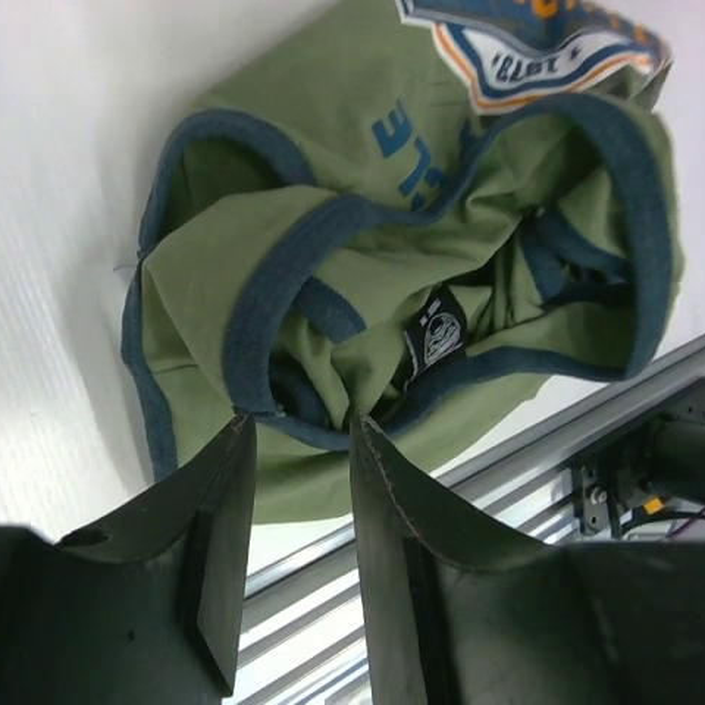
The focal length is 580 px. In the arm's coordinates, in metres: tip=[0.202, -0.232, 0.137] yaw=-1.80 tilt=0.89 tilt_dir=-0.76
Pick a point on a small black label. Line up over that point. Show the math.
Small black label: pixel (441, 332)
Where the gripper would land: (218, 392)
Offset right in the image ≈ 0.110 m
Offset up in the image ≈ 0.013 m
Image right, in the arm's axes = (cos(yaw), sin(yaw)) = (cos(-1.80), sin(-1.80)) = (-0.227, -0.974)
Image up, in the arm's axes = (-sin(yaw), cos(yaw)) = (0.974, -0.227)
Move = offset right · image right + offset up · image up = 0.110 · (-0.227, -0.974) + 0.013 · (0.974, -0.227) = (-0.012, -0.110) m
New position = tip + move = (0.202, -0.232) + (-0.012, -0.110) = (0.190, -0.342) m
Length of the move = √((-0.012)² + (-0.110)²) = 0.111 m
Lined up before the move (within 0.02 m)? 0.111 ≥ 0.02, so no
